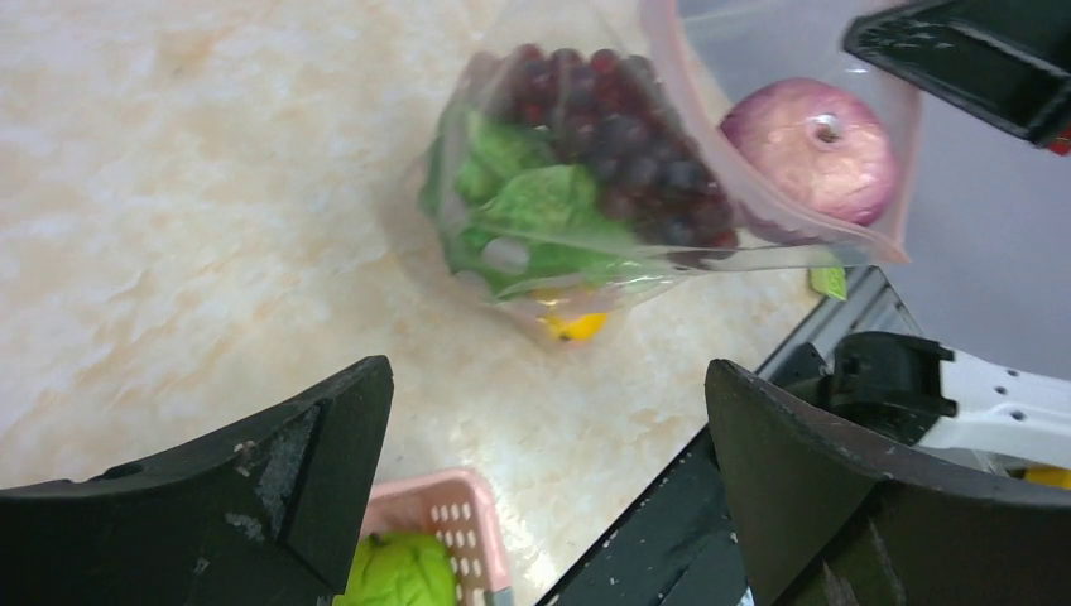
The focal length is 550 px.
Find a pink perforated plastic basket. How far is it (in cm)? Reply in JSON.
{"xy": [440, 504], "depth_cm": 30.9}
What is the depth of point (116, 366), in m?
0.301
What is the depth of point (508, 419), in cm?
40.1
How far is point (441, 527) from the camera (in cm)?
31.3
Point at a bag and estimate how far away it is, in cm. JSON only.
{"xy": [615, 186], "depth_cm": 25.0}
